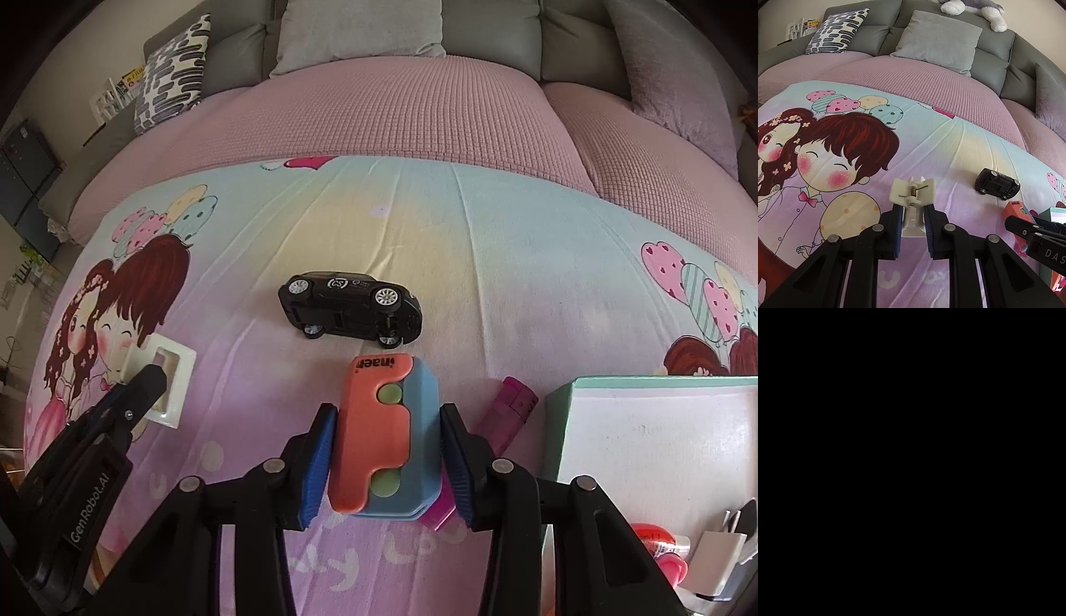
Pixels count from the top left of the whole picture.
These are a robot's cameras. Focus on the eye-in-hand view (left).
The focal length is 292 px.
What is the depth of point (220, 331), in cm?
16.6
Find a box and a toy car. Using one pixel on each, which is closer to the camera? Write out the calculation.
Box: pixel (564, 408), depth: about 10.0 cm
Toy car: pixel (351, 306), depth: about 13.2 cm
Compare the depths: 10.0 < 13.2
Closer: box
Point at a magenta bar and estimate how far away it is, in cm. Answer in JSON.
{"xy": [514, 403], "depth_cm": 12.2}
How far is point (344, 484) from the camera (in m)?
0.09
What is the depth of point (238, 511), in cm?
5.7
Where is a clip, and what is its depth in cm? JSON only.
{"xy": [175, 379], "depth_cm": 13.4}
